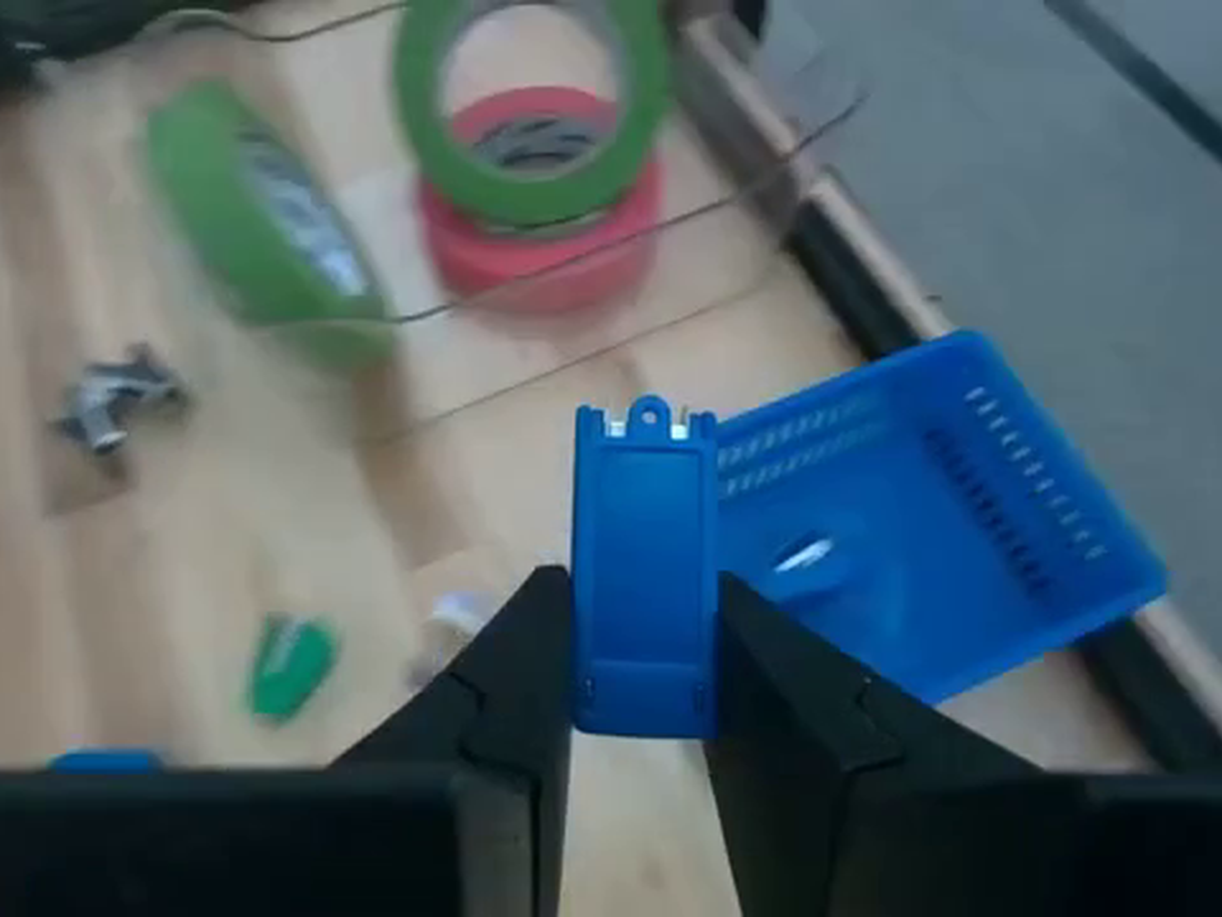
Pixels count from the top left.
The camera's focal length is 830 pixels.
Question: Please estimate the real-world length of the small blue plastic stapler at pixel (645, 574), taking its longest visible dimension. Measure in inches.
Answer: 1.6 inches.

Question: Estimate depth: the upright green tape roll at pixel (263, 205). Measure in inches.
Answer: 11.1 inches.

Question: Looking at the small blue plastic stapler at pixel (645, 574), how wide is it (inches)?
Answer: 0.7 inches.

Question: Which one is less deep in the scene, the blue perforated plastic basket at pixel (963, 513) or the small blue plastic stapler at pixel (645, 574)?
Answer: The small blue plastic stapler.

